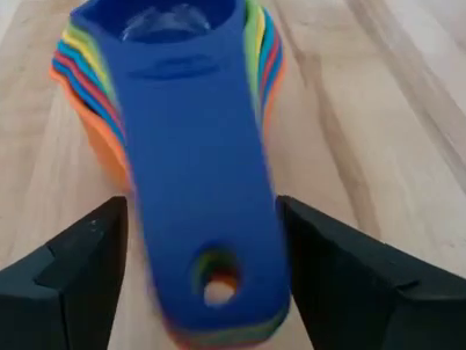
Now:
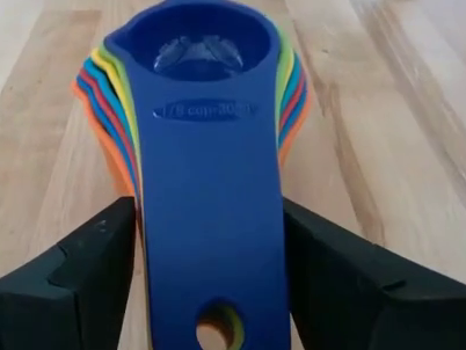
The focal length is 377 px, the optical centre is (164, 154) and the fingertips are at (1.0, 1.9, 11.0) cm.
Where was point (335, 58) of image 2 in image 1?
[315, 30]
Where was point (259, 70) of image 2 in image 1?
[225, 28]
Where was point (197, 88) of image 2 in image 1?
[166, 49]
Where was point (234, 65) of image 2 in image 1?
[203, 31]
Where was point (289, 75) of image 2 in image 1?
[261, 37]
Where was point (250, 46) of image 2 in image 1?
[217, 10]
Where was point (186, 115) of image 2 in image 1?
[158, 72]
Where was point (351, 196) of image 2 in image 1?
[337, 163]
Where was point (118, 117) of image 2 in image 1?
[98, 89]
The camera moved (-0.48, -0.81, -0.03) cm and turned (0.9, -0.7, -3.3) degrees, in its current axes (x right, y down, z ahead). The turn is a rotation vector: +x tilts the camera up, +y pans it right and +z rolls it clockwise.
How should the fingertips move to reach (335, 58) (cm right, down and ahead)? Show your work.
Same point in image 1: (315, 30)
Lens distortion: small
Corrected for the turn = (315, 30) rotated by (-0.9, 0.7, 3.3) degrees = (326, 45)
Parallax in y = 45 - 58 = -13 px
Pixels from centre = 45 - 154 = -109 px
Depth = (focal length * move down - pixels from centre * move ahead) / parallax = (377 * (-0.81) - (-109) * (-0.03)) / (-13) = (-305.37 - 3.27) / (-13) = -308.64 / (-13) = 23.7 cm
Right of the camera = (x - centre x) * depth / focal length = (335 - 164) * 23.7 / 377 = 10.7 cm
Down from the camera = (y - centre y) * depth / focal length = (58 - 154) * 23.7 / 377 = -6.0 cm
From the fingertips = (right, down, depth) - fingertips = (10.7, -6.0, 23.7) - (1.0, 1.9, 11.0) = (9.7, -7.9, 12.7) cm
If I closed now, would that point be between the fingertips? no
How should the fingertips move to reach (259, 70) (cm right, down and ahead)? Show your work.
Same point in image 1: (225, 28)
Lens distortion: small
Corrected for the turn = (225, 28) rotated by (-0.9, 0.7, 3.3) degrees = (236, 38)
Parallax in y = 38 - 70 = -32 px
Pixels from centre = 38 - 154 = -116 px
Depth = (focal length * move down - pixels from centre * move ahead) / parallax = (377 * (-0.81) - (-116) * (-0.03)) / (-32) = (-305.37 - 3.48) / (-32) = -308.85 / (-32) = 9.7 cm
Right of the camera = (x - centre x) * depth / focal length = (259 - 164) * 9.7 / 377 = 2.4 cm
Down from the camera = (y - centre y) * depth / focal length = (70 - 154) * 9.7 / 377 = -2.2 cm
From the fingertips = (right, down, depth) - fingertips = (2.4, -2.2, 9.7) - (1.0, 1.9, 11.0) = (1.4, -4.1, -1.3) cm
If I closed now, would that point be between the fingertips? no
